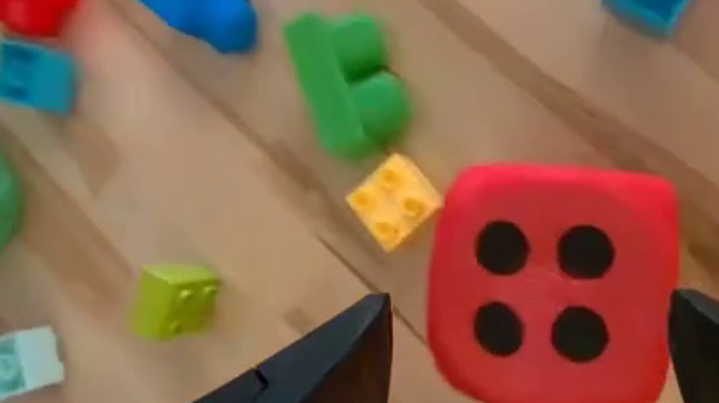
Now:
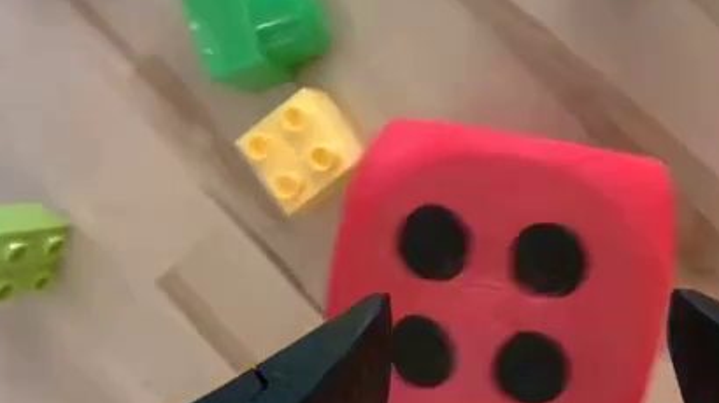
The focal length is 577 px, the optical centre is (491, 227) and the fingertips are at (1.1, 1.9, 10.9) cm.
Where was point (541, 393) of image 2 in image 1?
[588, 352]
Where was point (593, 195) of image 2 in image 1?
[614, 203]
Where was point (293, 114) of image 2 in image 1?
[387, 174]
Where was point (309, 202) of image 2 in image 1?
[403, 240]
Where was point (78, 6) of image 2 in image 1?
[224, 113]
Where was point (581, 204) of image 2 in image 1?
[605, 209]
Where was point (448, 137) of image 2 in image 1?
[505, 172]
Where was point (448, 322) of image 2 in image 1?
[517, 304]
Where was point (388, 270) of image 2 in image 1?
[470, 271]
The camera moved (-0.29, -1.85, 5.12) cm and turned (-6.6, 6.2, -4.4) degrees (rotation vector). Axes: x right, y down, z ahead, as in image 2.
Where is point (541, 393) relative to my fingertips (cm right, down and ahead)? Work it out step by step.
In image 1: (588, 352)
Lens distortion: small
Corrected for the turn = (588, 352) rotated by (6.6, -6.2, 4.4) degrees = (516, 287)
Shift in y = 287 - 393 = -106 px
Pixels from centre = 287 - 227 = 60 px
Depth = (focal length * move down - pixels from centre * move ahead) / shift = (577 * (-1.85) - 60 * 5.12) / (-106) = (-1067.45 - 307.2) / (-106) = -1374.65 / (-106) = 13.0 cm
Right of the camera = (x - centre x) * depth / focal length = (541 - 491) * 13.0 / 577 = 1.1 cm
Down from the camera = (y - centre y) * depth / focal length = (393 - 227) * 13.0 / 577 = 3.7 cm
From the fingertips = (right, down, depth) - fingertips = (1.1, 3.7, 13.0) - (1.1, 1.9, 10.9) = (0.0, 1.8, 2.1) cm
Between the fingers? no
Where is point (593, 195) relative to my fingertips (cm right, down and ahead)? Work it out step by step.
In image 1: (614, 203)
Lens distortion: small
Corrected for the turn = (614, 203) rotated by (6.6, -6.2, 4.4) degrees = (555, 144)
Shift in y = 144 - 195 = -51 px
Pixels from centre = 144 - 227 = -83 px
Depth = (focal length * move down - pixels from centre * move ahead) / shift = (577 * (-1.85) - (-83) * 5.12) / (-51) = (-1067.45 - (-424.96)) / (-51) = -642.49 / (-51) = 12.6 cm
Right of the camera = (x - centre x) * depth / focal length = (593 - 491) * 12.6 / 577 = 2.2 cm
Down from the camera = (y - centre y) * depth / focal length = (195 - 227) * 12.6 / 577 = -0.7 cm
From the fingertips = (right, down, depth) - fingertips = (2.2, -0.7, 12.6) - (1.1, 1.9, 10.9) = (1.1, -2.6, 1.7) cm
Between the fingers? no
